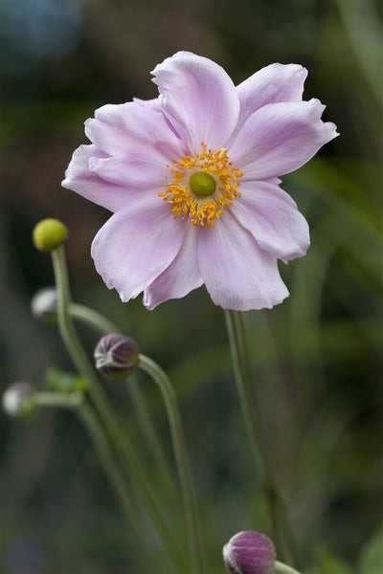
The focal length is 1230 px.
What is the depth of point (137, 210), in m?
0.311
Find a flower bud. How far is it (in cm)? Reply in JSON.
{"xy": [249, 554], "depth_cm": 27.3}
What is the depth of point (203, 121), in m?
0.313
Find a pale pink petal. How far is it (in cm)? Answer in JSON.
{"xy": [280, 139], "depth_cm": 30.5}
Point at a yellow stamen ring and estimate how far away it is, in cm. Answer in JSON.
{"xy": [202, 187], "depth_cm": 32.2}
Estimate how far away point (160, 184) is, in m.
0.318
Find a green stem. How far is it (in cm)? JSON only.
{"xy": [103, 404], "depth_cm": 31.5}
